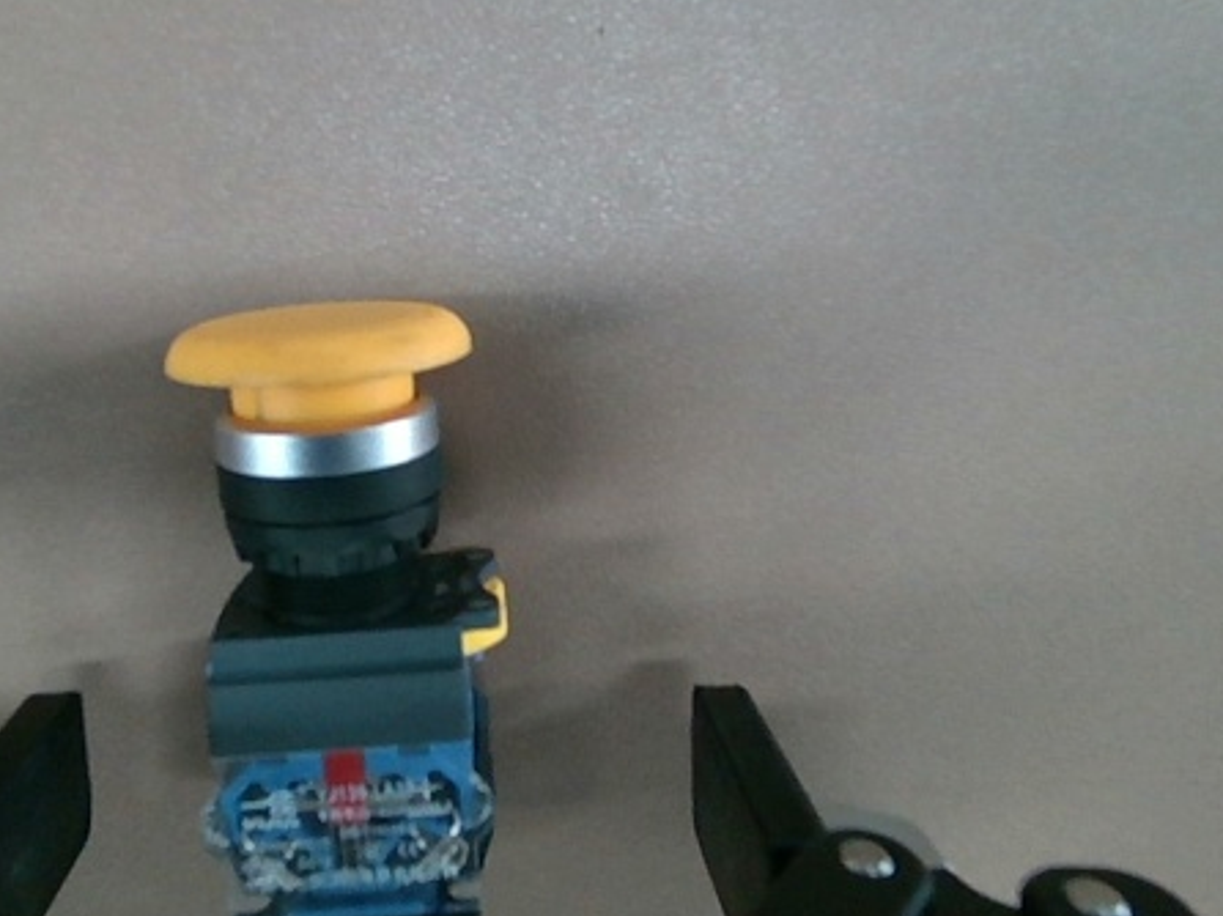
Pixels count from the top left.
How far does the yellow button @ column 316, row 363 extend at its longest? ~3.5cm
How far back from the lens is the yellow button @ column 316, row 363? ~13.5cm
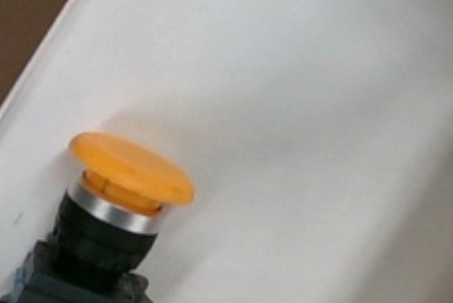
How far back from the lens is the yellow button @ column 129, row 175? ~21.1cm
